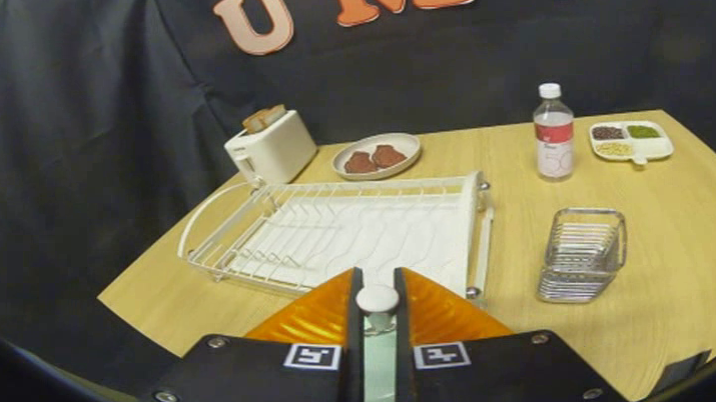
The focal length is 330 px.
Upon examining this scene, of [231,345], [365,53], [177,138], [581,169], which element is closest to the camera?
[231,345]

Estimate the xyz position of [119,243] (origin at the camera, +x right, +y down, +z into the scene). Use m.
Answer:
(-0.762, 0.186, 0.848)

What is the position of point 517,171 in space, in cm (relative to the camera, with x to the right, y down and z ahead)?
(27.8, -5.3, 52.6)

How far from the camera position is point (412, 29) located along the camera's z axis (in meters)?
0.669

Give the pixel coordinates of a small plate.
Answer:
(411,143)

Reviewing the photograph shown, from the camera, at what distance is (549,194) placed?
1.473 ft

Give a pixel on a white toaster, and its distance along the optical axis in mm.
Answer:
[269,148], 666 mm

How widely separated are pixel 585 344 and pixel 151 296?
0.686 m

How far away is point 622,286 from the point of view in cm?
26.9

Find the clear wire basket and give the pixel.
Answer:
[581, 255]

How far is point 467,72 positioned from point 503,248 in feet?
1.701

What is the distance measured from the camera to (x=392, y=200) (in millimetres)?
537

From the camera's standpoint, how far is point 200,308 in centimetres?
47.2

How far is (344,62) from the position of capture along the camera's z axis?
796 millimetres

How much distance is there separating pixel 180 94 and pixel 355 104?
2.060 ft

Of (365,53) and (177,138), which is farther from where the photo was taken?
(177,138)

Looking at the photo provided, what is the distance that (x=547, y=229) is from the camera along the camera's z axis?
39.4 cm

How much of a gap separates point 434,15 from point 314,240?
0.618 metres

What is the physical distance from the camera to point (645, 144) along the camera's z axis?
41.6cm

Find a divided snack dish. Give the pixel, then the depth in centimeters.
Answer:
(631, 139), 44.5 centimeters

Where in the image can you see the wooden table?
(700,256)

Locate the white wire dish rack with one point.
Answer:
[360, 234]

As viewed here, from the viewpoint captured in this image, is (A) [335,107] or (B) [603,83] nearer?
(B) [603,83]
